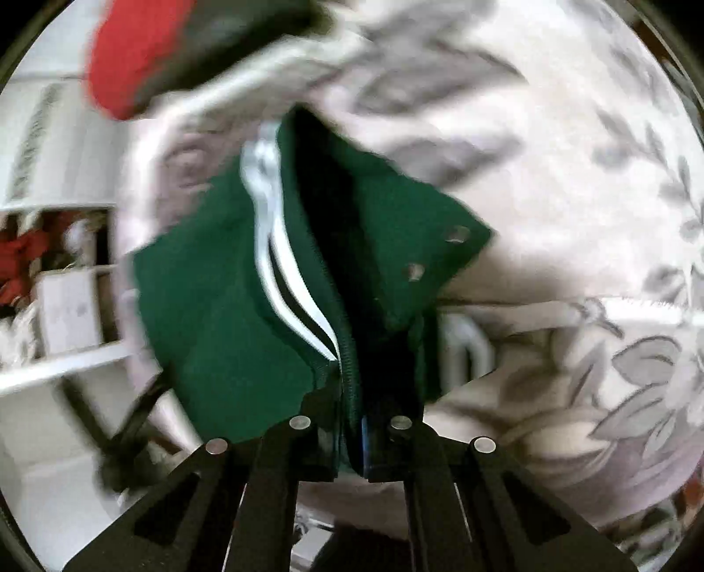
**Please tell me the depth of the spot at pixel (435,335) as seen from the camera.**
Its depth is about 20.9 centimeters.

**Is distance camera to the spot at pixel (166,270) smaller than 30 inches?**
Yes

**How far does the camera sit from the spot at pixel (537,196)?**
Roughly 16.6 centimeters from the viewpoint.

